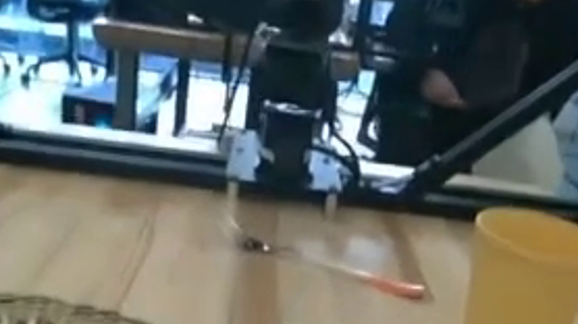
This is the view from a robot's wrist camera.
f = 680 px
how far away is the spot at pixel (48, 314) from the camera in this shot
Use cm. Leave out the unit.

43.8

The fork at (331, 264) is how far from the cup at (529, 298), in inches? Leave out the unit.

8.8

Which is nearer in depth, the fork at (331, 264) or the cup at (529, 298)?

cup

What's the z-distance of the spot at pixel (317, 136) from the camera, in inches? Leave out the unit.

29.4

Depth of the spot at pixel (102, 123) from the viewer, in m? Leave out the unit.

2.770

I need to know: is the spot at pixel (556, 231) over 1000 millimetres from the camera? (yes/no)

no

